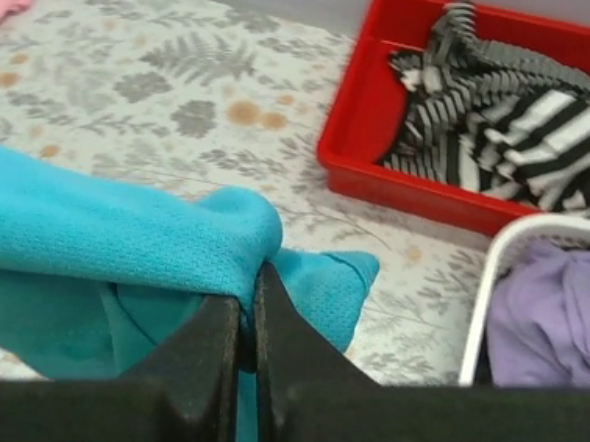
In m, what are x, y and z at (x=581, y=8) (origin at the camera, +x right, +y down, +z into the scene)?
(0.336, -0.250, 0.729)

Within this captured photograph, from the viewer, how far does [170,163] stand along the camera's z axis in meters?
0.714

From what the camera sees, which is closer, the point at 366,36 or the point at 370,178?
the point at 370,178

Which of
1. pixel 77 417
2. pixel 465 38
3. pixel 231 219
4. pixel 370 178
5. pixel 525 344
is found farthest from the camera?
pixel 465 38

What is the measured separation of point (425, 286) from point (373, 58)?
31.7cm

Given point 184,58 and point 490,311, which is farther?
point 184,58

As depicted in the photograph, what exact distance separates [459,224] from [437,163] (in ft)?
0.258

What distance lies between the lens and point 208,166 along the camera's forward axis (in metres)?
0.714

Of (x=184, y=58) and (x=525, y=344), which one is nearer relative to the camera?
(x=525, y=344)

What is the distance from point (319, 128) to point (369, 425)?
72.5 cm

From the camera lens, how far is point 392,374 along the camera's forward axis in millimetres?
598

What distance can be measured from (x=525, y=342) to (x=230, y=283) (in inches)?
17.61

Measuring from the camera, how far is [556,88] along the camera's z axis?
0.669 metres

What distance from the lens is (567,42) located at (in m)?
0.746

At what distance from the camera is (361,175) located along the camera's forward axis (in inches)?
24.70

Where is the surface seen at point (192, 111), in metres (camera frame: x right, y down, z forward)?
(-0.128, -0.137, 0.756)

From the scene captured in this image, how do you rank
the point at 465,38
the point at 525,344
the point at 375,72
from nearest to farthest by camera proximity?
the point at 525,344 < the point at 465,38 < the point at 375,72

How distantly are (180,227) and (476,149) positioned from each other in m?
0.622

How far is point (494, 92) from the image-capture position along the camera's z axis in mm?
670

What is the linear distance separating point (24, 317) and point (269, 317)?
8.8 cm

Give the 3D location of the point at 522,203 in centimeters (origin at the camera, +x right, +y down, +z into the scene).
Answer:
(24.3, -1.9, 67.2)

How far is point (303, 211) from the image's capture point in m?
0.687

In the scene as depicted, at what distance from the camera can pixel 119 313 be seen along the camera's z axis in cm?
14.7
